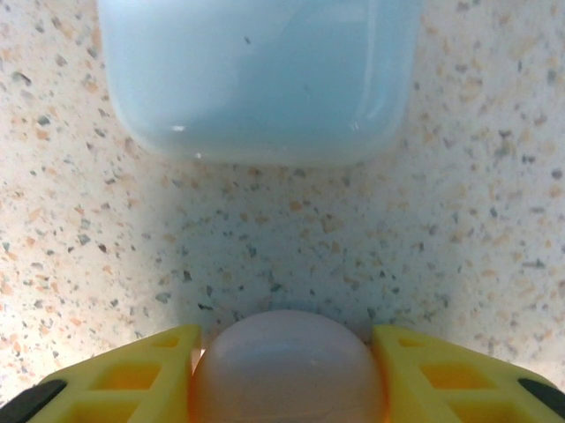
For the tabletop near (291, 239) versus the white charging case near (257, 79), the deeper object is the tabletop.
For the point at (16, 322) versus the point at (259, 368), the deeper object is the point at (16, 322).
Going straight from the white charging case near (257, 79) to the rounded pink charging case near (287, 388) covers 0.065 m.
